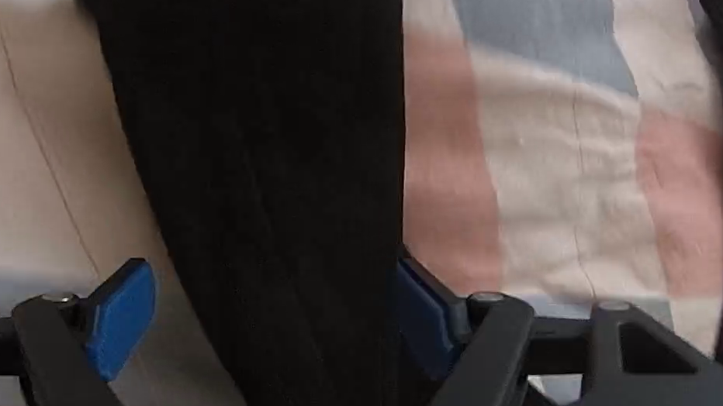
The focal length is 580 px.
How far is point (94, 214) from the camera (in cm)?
15.7
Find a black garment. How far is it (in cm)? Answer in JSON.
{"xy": [249, 22], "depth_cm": 15.9}
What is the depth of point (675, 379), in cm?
6.2
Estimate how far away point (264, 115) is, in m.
0.161
